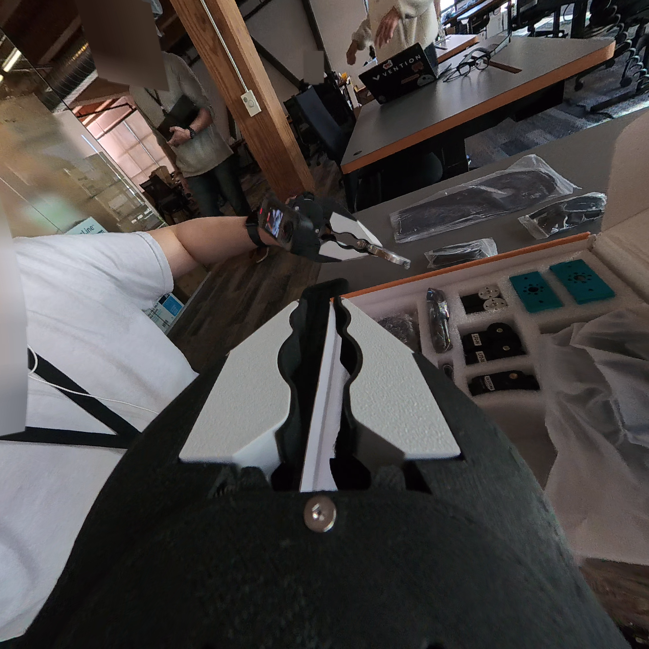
<question>Which is more close to camera, the spot at pixel (240,279) or the person at (196,140)?</question>
<answer>The person at (196,140)</answer>
<question>At what distance from the camera does the disc at (391,257) appear? Roughly is fine. Spell it out.</question>
<answer>Forty-three centimetres</answer>
<question>Which one is deeper in the image, the foam-lined box at (456,267) or the laptop at (400,73)?</question>
<answer>The laptop</answer>
<question>How far back from the lens is the spot at pixel (421,316)? Roughly is fine. Spell it out.</question>
<answer>Thirty-one centimetres</answer>
